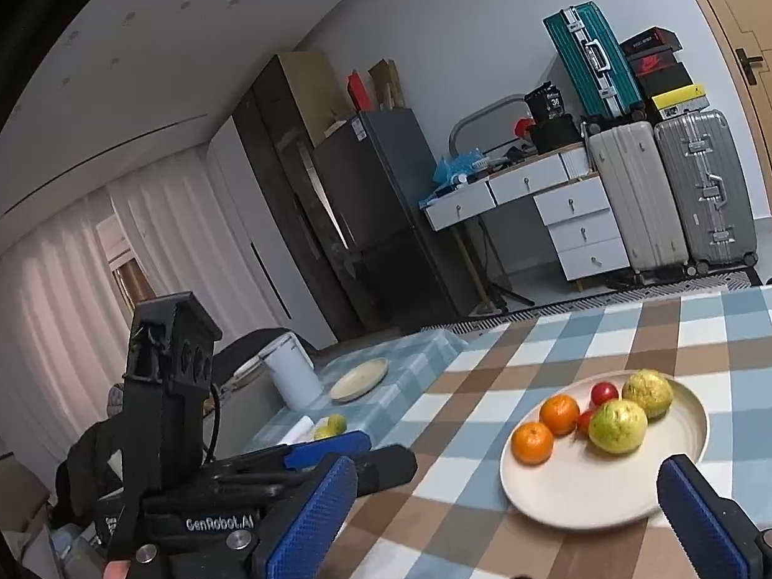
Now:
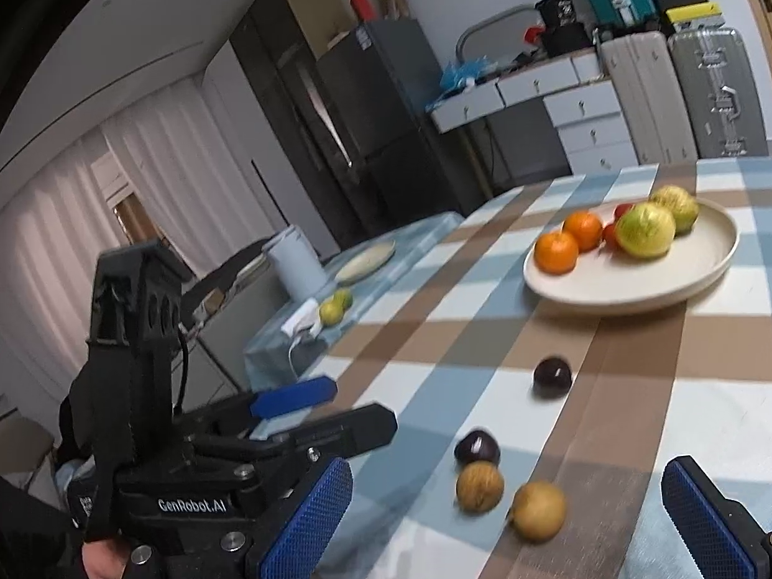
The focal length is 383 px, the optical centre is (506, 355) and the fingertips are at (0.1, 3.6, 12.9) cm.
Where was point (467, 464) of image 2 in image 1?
out of view
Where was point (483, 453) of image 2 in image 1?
out of view
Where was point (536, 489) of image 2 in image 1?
out of view
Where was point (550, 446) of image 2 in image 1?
out of view
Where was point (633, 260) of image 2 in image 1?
[605, 455]
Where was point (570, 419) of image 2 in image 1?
out of view
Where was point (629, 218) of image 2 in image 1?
[601, 420]
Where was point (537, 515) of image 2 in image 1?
out of view
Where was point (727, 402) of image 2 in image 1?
out of view
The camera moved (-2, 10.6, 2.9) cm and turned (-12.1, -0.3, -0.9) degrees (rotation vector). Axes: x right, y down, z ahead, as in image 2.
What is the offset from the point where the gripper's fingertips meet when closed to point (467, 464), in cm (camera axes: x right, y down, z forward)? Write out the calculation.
In image 1: out of view, so can't triangulate
Depth by eye ≈ 21.2 cm
Right of the camera ≈ -2.2 cm
Down from the camera ≈ 6.2 cm
From the fingertips = (right, down, depth) - fingertips = (-2.2, 6.2, 21.2) - (0.1, 3.6, 12.9) = (-2.3, 2.6, 8.3) cm
Between the fingers? no
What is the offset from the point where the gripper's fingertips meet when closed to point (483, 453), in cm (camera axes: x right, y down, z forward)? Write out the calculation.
In image 1: out of view, so can't triangulate
Depth by eye ≈ 21.0 cm
Right of the camera = (x - centre x) × depth / focal length = (483 - 506) × 21.0 / 383 = -1.3 cm
Down from the camera = (y - centre y) × depth / focal length = (453 - 355) × 21.0 / 383 = 5.4 cm
From the fingertips = (right, down, depth) - fingertips = (-1.3, 5.4, 21.0) - (0.1, 3.6, 12.9) = (-1.4, 1.8, 8.1) cm
Between the fingers? no
